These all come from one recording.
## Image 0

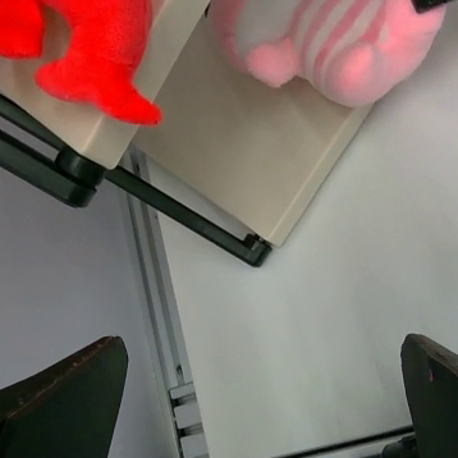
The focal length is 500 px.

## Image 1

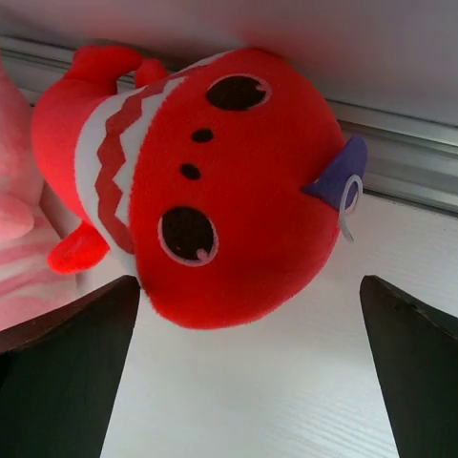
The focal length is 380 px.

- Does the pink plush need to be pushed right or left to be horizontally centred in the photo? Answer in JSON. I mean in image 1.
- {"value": "right"}
